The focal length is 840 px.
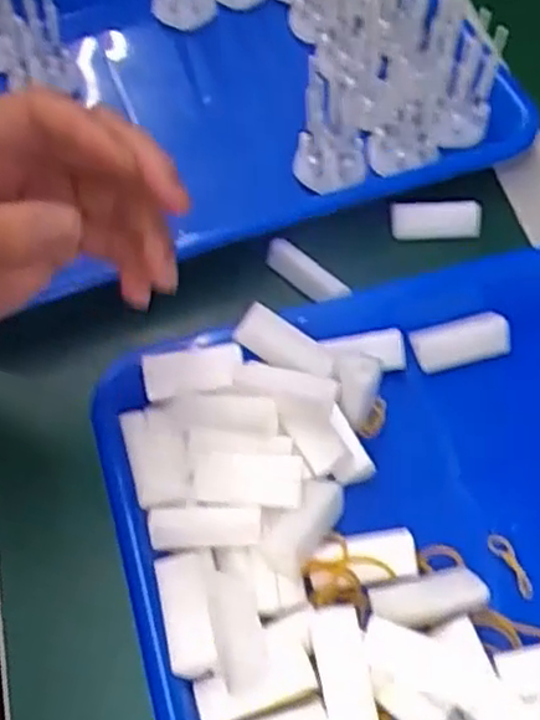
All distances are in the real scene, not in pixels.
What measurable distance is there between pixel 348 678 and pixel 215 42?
37.0 cm

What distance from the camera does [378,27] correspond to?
1.604ft

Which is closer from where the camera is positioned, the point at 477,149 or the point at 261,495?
the point at 261,495

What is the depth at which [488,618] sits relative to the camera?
34.9 centimetres

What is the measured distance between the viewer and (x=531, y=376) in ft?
1.335

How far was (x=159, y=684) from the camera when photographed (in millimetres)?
323

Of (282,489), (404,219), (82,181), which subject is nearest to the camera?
(82,181)

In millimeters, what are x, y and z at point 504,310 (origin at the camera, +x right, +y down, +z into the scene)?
(116, -24, 412)

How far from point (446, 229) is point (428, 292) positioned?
0.199ft

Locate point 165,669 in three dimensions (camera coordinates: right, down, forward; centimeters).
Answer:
(-4.0, 11.9, 32.3)

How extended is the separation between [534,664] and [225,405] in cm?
16.4

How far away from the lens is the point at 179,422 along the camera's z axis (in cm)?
37.1

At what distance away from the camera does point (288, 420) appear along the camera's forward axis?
364 mm

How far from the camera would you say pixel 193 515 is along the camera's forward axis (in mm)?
348

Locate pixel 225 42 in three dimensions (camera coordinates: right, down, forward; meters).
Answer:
(-0.027, -0.192, 0.510)

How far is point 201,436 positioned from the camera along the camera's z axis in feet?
1.195

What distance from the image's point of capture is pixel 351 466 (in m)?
0.367

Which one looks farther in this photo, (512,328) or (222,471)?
(512,328)

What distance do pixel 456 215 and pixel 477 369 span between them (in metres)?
0.090

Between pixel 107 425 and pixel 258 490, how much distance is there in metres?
0.077

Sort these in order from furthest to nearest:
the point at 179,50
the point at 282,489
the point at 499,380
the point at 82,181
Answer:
the point at 179,50 > the point at 499,380 > the point at 282,489 > the point at 82,181

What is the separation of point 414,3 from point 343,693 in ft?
1.198

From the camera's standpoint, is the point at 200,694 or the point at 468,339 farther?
the point at 468,339
